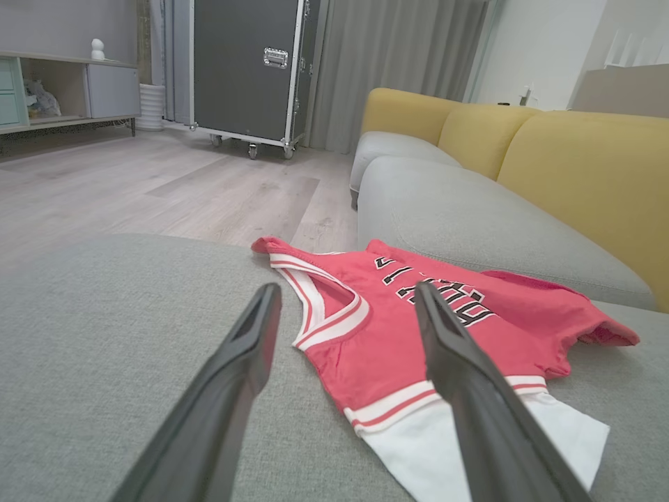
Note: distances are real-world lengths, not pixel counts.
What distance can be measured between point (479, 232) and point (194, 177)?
65.45 inches

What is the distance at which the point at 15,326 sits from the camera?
250 mm

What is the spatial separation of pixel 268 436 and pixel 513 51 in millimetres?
2915

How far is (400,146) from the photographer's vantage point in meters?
1.957

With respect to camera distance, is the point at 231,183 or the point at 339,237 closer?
the point at 339,237

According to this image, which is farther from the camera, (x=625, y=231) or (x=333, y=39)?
(x=333, y=39)

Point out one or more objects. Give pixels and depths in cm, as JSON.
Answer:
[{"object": "black wheeled case", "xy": [247, 69], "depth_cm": 232.1}]

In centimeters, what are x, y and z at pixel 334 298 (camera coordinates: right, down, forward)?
(0.0, 4.5, 32.0)

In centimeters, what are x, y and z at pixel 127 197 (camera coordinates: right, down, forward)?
(-88.8, -22.9, 148.9)

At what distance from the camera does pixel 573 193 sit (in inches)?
40.37

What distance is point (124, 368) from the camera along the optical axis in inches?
8.93

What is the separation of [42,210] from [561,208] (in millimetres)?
1802

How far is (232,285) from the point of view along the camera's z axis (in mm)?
340

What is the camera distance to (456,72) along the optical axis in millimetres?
3228

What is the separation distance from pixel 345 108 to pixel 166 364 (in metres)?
3.478

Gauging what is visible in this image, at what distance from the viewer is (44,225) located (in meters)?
1.143

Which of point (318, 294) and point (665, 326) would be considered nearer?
point (318, 294)

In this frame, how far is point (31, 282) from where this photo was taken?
30.1 centimetres
